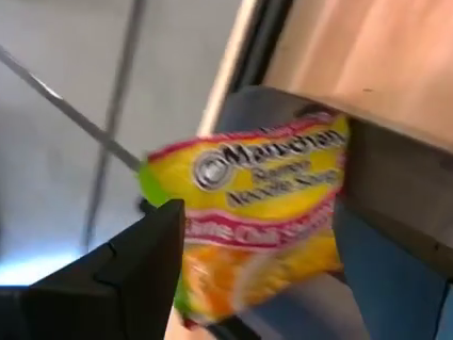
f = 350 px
Would the bin at (x=438, y=187) be on the right or left hand side of a person facing the camera head-on?
[A] right [B] left
[B] left
Where would you grab the bin at (x=438, y=187), its left or right side, to pull it in toward the middle of the image?
[A] right [B] left
[B] left
